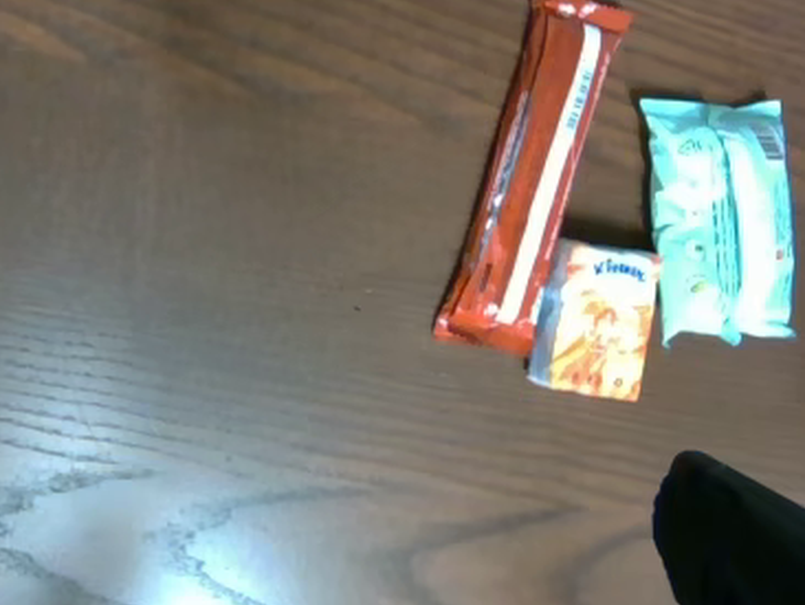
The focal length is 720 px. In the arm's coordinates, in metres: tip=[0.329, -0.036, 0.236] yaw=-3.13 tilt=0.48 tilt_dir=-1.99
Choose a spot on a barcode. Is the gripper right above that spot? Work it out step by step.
Barcode: at (770, 139)
Spot straight below the gripper: (196, 297)
Offset right in the picture ~ 0.265 m
Offset up in the picture ~ 0.078 m
Picture right, in the arm's axes = (cos(yaw), sin(yaw)) = (cos(-3.13), sin(-3.13)) = (-1.000, -0.012)
Picture up, in the arm's axes = (-sin(yaw), cos(yaw)) = (0.012, -1.000)
Move = offset right * picture right + offset up * picture up = 0.265 * (-1.000, -0.012) + 0.078 * (0.012, -1.000) = (-0.264, -0.081) m
Goal = tip + move = (0.329, -0.036) + (-0.264, -0.081) = (0.065, -0.117) m
Distance to move = sqrt((-0.264)**2 + (-0.081)**2) = 0.276 m
Lined up (within 0.02 m)? 0.276 >= 0.02, so no
